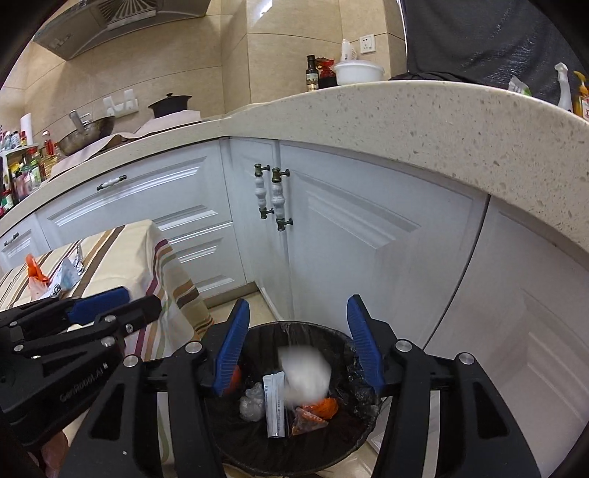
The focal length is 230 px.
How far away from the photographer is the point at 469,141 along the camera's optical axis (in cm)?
8.6

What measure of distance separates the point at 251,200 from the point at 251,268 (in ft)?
1.395

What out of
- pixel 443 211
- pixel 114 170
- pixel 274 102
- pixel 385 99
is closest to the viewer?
pixel 385 99

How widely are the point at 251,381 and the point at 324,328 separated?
18.1 centimetres

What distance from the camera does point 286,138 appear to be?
274 mm

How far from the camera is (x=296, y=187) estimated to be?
36.1 cm

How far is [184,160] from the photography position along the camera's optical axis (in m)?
0.632

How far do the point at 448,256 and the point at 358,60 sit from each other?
28.93 inches

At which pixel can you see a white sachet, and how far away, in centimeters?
(274, 405), 31.7 centimeters

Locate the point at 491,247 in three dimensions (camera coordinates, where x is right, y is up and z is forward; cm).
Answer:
(13.8, 0.0, 11.7)

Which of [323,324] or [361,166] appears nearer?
[361,166]

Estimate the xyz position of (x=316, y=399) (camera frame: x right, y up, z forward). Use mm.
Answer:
(32, -251, 310)

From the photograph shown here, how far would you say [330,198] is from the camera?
28.8 centimetres

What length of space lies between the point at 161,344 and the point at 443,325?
13.52 inches

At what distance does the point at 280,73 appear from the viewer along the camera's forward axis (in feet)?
2.230

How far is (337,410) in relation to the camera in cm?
29.8

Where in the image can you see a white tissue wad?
(306, 373)

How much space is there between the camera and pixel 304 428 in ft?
0.875

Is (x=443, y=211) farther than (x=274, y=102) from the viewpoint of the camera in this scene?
No
